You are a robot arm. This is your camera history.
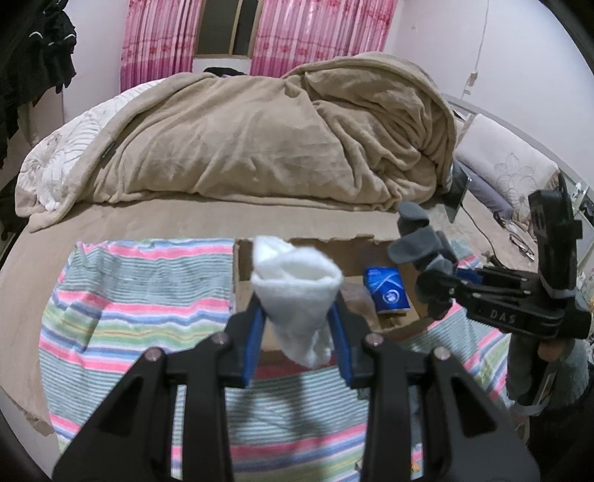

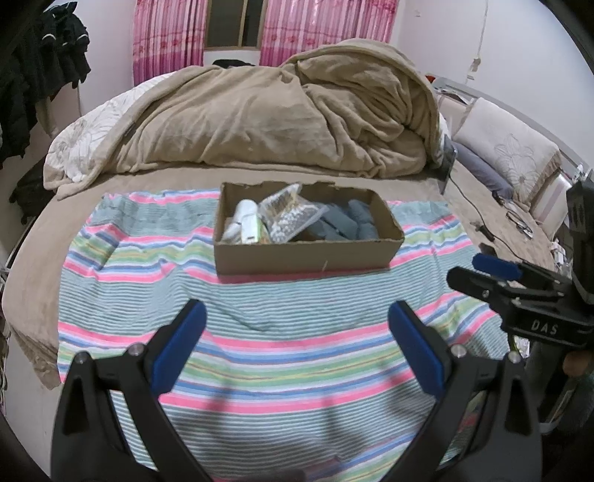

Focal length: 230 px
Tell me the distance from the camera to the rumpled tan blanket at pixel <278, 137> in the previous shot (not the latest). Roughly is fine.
411 millimeters.
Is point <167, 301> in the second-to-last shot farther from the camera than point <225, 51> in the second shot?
No.
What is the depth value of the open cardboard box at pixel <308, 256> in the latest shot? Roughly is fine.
279 millimeters.
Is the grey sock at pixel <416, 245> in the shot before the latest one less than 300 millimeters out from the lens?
Yes.
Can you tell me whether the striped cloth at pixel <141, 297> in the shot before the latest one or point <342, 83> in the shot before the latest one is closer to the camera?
The striped cloth at pixel <141, 297> in the shot before the latest one.
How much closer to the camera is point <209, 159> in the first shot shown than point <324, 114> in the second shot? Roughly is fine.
135 millimeters.
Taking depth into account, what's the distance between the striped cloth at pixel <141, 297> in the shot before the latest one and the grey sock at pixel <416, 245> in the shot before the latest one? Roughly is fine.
318 millimeters.
